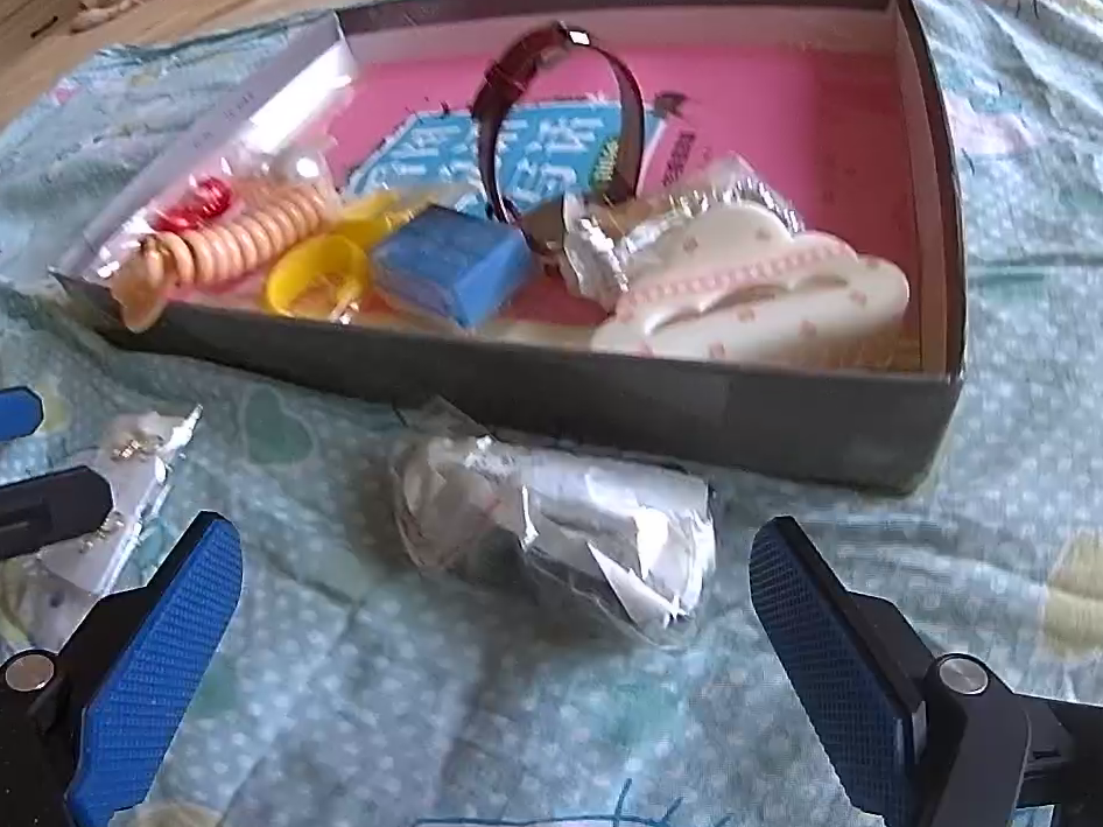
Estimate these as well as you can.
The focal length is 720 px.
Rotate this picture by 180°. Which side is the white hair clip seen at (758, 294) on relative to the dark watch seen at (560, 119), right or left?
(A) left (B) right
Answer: A
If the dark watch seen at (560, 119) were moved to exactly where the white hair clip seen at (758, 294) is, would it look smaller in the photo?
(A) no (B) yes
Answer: A
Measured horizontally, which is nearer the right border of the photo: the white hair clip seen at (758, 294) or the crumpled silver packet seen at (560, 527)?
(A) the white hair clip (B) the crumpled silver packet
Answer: A
